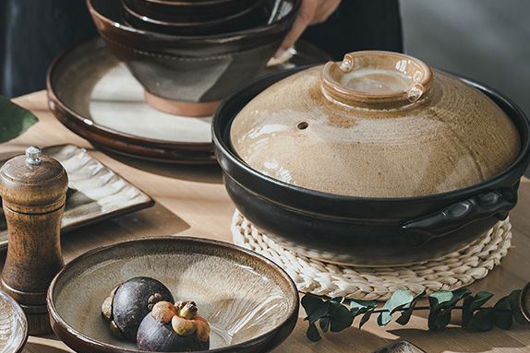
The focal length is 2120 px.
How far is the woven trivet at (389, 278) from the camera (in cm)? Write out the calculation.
Edges: (233, 241), (508, 250)
Real size ~ 22.3 cm
Size in pixels = sqrt((508 - 233)**2 + (250 - 241)**2) = 275 px
Distance from the camera = focal length * real size / size in pixels = 2120 * 22.3 / 275 = 171.9 cm
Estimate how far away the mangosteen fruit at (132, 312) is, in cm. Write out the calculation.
Edges: (163, 284), (114, 335)
Real size ~ 5.4 cm
Size in pixels = sqrt((163 - 114)**2 + (335 - 284)**2) = 71 px
Distance from the camera = focal length * real size / size in pixels = 2120 * 5.4 / 71 = 161.2 cm
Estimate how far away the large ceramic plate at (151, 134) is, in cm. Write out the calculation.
Edges: (60, 54), (324, 61)
Real size ~ 24.9 cm
Size in pixels = sqrt((324 - 60)**2 + (61 - 54)**2) = 264 px
Distance from the camera = focal length * real size / size in pixels = 2120 * 24.9 / 264 = 200.0 cm
